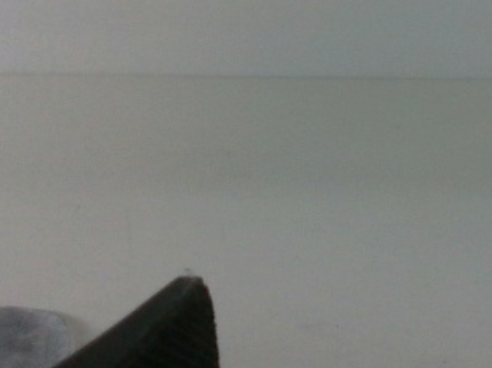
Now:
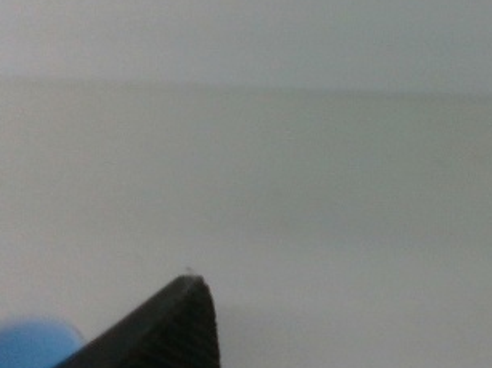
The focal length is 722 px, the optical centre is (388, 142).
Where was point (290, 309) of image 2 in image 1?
[238, 239]
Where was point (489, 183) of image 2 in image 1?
[448, 138]
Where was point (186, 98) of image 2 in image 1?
[140, 90]
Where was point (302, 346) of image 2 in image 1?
[249, 267]
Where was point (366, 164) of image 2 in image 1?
[322, 129]
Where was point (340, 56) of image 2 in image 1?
[296, 39]
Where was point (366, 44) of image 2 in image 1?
[322, 24]
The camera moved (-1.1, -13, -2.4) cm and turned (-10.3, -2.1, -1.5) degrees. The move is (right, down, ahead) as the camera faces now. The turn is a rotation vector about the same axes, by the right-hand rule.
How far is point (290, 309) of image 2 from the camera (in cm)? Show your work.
Same point in image 1: (238, 239)
Lens distortion: small
Corrected for the turn = (238, 239) rotated by (10.3, 2.1, 1.5) degrees = (266, 105)
Disparity in y = 105 - 309 = -204 px
Pixels from centre = 105 - 142 = -37 px
Depth = (focal length * move down - pixels from centre * move ahead) / disparity = (722 * (-13) - (-37) * (-2.4)) / (-204) = (-9386 - 88.8) / (-204) = -9474.8 / (-204) = 46.4 cm
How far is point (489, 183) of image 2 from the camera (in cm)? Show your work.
Same point in image 1: (448, 138)
Lens distortion: small
Corrected for the turn = (448, 138) rotated by (10.3, 2.1, 1.5) degrees = (478, 8)
Disparity in y = 8 - 183 = -175 px
Pixels from centre = 8 - 142 = -134 px
Depth = (focal length * move down - pixels from centre * move ahead) / disparity = (722 * (-13) - (-134) * (-2.4)) / (-175) = (-9386 - 321.6) / (-175) = -9707.6 / (-175) = 55.5 cm
